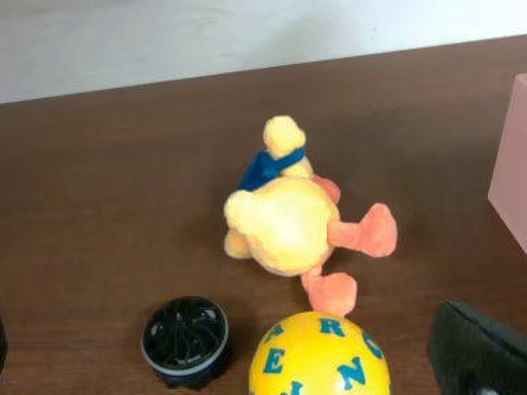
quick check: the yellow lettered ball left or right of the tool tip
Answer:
Right.
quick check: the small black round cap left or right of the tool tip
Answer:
Left.
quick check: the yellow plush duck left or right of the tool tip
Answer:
Right.
